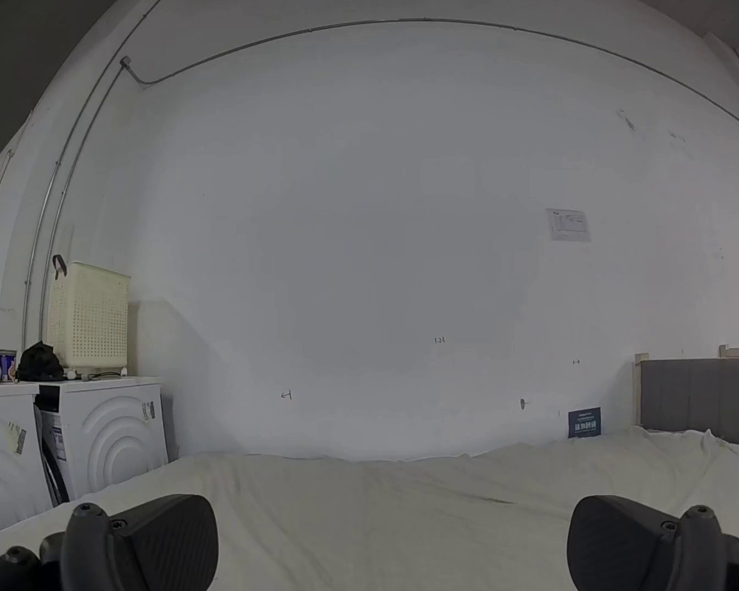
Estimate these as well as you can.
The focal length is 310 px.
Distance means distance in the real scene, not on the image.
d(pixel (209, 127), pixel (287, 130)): 0.55 m
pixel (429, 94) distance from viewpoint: 1.45 m
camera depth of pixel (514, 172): 1.33 m
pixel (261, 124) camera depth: 1.52 m
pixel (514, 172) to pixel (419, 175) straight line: 0.46 m
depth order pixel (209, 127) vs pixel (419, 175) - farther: Pixel (209, 127)
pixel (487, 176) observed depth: 1.33 m
